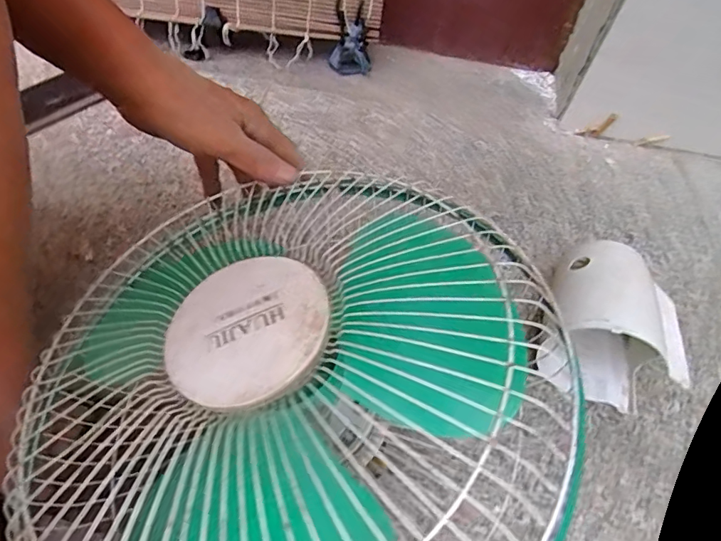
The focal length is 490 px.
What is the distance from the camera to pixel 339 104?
2.361ft

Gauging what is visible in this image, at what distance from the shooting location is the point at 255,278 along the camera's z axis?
11.12 inches

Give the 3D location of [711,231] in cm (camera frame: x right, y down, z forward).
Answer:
(43.0, -4.7, 60.2)

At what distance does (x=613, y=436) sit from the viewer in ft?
1.461

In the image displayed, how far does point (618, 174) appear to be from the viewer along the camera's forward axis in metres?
0.652

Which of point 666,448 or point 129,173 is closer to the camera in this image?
point 666,448

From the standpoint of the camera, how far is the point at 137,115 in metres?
0.329

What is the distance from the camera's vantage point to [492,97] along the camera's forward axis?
749 millimetres

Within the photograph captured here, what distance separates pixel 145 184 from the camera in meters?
0.592

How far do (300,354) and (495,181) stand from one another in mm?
473

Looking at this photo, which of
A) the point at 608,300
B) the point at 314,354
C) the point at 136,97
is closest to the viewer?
the point at 314,354

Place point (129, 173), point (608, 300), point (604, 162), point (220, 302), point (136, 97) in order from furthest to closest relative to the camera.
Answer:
point (604, 162) → point (129, 173) → point (608, 300) → point (136, 97) → point (220, 302)

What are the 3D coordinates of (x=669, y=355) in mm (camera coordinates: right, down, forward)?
(247, 68, 393)

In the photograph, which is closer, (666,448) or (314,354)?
(314,354)

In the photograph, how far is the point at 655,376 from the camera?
480mm

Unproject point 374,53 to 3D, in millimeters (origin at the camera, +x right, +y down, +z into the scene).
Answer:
(23, -365, 826)

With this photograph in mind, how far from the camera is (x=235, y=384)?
9.52 inches

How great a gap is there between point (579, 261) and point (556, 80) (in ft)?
1.392

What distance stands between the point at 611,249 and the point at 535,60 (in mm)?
430

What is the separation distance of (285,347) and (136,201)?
418 millimetres

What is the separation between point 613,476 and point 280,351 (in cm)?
34.3

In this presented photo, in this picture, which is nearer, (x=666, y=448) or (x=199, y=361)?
(x=199, y=361)

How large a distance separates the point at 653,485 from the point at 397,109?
552mm
